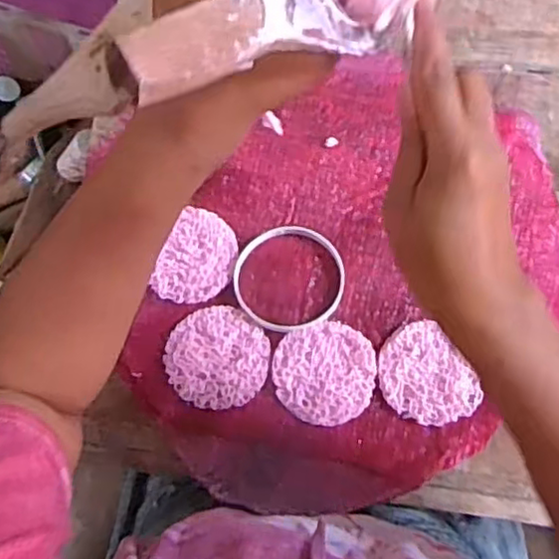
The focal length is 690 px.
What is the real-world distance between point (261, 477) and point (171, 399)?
0.300ft

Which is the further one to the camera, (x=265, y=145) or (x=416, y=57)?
(x=265, y=145)

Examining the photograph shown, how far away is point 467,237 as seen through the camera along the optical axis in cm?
32.9

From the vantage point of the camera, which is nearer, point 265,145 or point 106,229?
point 106,229

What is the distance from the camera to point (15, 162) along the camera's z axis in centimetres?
85.7

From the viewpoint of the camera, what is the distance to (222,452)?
0.516 meters

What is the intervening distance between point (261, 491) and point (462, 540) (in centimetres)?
18.7

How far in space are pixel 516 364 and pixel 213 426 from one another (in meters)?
0.256

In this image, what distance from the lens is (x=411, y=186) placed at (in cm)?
34.3

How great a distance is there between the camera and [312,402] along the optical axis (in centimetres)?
52.4

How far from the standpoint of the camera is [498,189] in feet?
1.122

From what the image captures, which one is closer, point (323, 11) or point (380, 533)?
point (323, 11)

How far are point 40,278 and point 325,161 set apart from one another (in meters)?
0.291

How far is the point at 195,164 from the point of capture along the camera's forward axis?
14.15 inches

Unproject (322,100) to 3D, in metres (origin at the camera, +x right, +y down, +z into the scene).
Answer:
(0.039, -0.159, 0.611)

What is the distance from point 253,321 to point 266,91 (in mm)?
242

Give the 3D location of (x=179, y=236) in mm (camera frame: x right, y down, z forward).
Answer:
(-83, -36, 569)

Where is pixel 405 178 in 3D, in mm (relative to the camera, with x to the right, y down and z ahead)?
(63, -51, 345)

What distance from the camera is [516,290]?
0.348 m

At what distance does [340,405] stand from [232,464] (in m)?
0.092

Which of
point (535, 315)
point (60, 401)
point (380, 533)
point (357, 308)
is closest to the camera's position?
point (535, 315)

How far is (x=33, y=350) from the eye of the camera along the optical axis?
0.385 meters

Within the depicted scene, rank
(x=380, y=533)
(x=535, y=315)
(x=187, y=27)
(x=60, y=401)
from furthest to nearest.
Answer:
(x=380, y=533) > (x=60, y=401) > (x=535, y=315) > (x=187, y=27)
